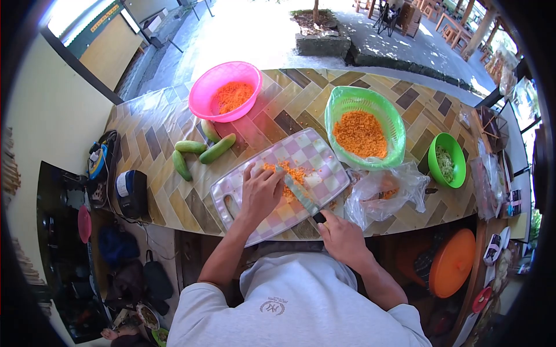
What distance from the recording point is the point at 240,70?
55.6 cm

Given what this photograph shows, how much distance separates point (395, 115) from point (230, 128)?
506 millimetres

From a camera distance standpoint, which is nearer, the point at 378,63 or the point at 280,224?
the point at 280,224

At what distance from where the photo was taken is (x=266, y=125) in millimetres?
549

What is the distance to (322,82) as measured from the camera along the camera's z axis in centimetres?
58.1

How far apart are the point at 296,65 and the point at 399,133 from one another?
1.944 meters

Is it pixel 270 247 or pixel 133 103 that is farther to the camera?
pixel 133 103

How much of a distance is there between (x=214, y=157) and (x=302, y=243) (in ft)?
1.242

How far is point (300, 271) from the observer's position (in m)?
0.335

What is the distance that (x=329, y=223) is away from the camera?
1.143 feet

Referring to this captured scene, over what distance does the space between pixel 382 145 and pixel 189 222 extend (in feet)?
2.008

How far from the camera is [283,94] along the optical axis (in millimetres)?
574

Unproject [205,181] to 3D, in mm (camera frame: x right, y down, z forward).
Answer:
(-216, 38, 513)

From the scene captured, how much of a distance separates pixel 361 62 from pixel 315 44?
76.9cm

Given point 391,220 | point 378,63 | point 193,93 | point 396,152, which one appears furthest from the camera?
point 378,63

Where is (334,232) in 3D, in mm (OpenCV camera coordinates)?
(116, 127, 324)

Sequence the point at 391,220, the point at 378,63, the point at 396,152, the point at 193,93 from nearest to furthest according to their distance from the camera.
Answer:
the point at 396,152 < the point at 391,220 < the point at 193,93 < the point at 378,63

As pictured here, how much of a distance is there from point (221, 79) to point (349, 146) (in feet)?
1.665

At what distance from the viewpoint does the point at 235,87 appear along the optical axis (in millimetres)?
597

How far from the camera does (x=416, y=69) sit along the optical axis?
6.126ft

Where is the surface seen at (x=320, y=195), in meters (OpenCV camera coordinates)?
(0.116, 0.069, 0.453)

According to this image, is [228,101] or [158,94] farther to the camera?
[158,94]

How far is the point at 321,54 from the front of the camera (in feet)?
6.154
